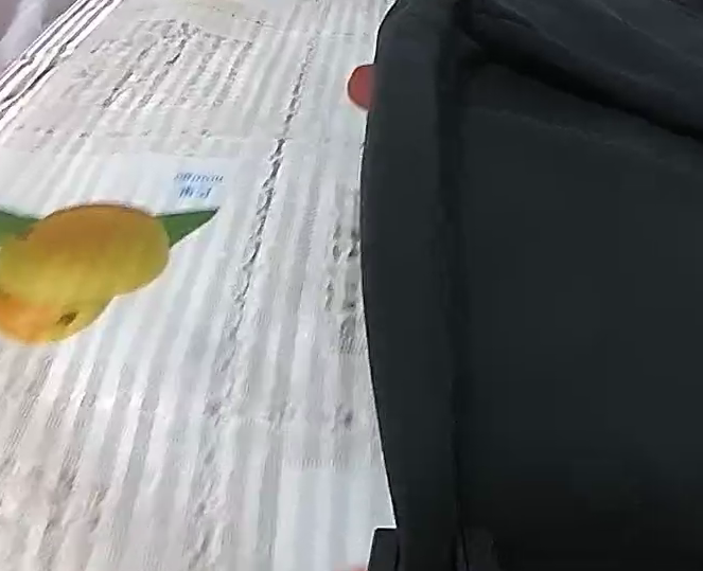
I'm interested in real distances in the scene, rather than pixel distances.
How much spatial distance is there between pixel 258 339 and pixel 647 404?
3.92 inches

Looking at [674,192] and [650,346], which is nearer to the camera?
[650,346]

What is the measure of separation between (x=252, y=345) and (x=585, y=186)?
0.126 m

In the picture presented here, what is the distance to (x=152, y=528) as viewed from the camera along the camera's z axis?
4.92 inches

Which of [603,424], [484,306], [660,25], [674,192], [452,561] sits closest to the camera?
[452,561]

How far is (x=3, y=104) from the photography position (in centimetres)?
24.7

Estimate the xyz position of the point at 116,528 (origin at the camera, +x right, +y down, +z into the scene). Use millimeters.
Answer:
(-51, 49, 124)

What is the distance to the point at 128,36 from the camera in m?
0.295

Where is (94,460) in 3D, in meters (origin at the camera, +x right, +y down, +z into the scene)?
(-0.058, 0.037, 0.134)

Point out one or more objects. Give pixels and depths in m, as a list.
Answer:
- white fruit-print cloth [97, 389]: 0.148 m

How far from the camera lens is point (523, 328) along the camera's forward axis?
0.533 ft

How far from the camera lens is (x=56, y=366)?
15.2 centimetres

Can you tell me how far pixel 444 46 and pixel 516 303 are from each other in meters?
0.122

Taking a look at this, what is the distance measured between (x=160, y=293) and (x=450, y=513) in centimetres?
9.8

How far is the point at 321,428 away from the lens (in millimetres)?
147

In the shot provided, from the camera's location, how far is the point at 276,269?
7.17 inches

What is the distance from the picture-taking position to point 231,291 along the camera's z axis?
6.88 inches

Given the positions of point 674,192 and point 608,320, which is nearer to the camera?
point 608,320
